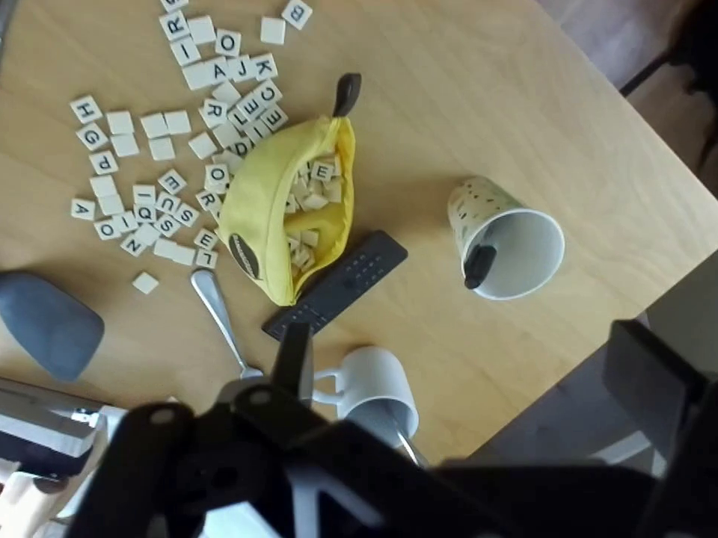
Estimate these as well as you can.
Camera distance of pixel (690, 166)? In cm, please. Approx. 150 cm.
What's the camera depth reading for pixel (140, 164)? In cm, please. Approx. 49 cm.
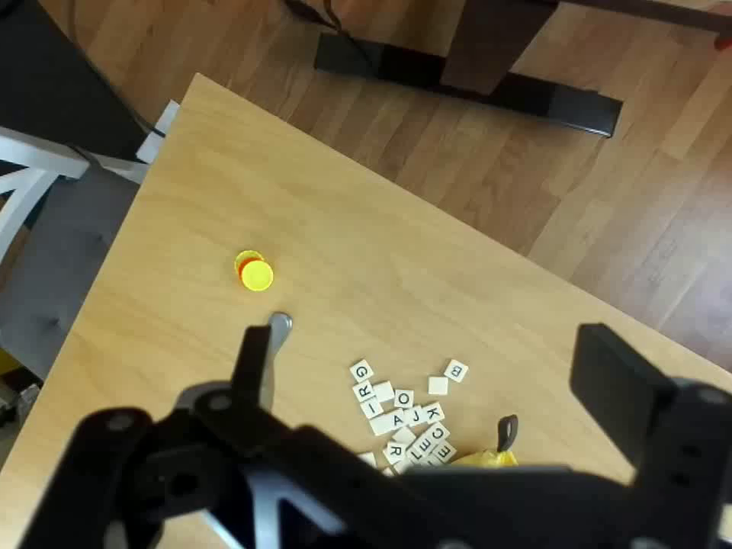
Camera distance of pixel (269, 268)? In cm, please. Approx. 57 cm.
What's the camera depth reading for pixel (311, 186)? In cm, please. Approx. 58 cm.
